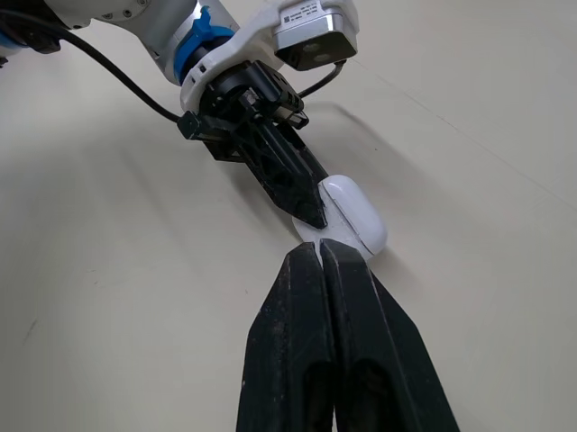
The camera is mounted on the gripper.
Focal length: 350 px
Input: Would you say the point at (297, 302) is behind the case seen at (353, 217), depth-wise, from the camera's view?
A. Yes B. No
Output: B.
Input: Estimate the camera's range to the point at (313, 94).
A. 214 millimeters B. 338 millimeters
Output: B.
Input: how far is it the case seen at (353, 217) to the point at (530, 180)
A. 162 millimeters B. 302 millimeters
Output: A.
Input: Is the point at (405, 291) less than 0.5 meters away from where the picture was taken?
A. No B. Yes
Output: B.
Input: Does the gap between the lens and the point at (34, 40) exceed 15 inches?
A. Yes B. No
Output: B.
